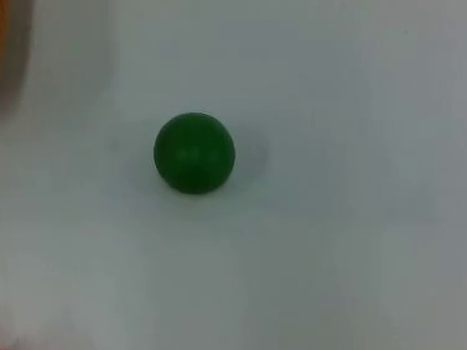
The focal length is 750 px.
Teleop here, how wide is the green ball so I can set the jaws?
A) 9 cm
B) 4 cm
B)
